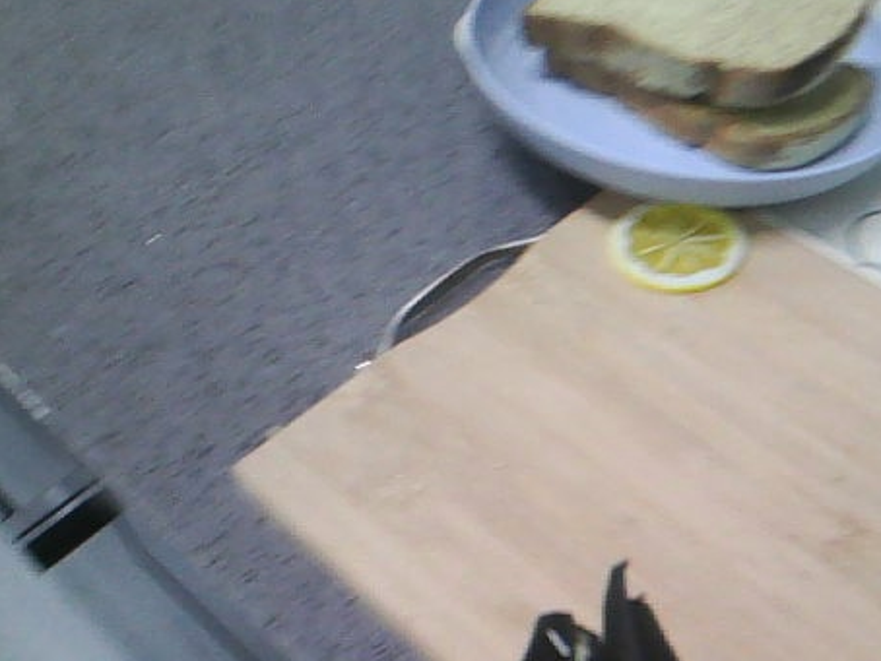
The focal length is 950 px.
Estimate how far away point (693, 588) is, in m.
0.323
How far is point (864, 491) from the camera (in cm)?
34.8
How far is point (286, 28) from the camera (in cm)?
54.9
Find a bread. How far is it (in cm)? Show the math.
Position in the image: (717, 41)
Edges: (530, 42), (850, 42)
Span in pixels = 850 - 530 = 320 px
Physical span ≈ 14.8 cm
Depth = focal length * physical span / span in pixels = 950 * 14.8 / 320 = 43.9 cm
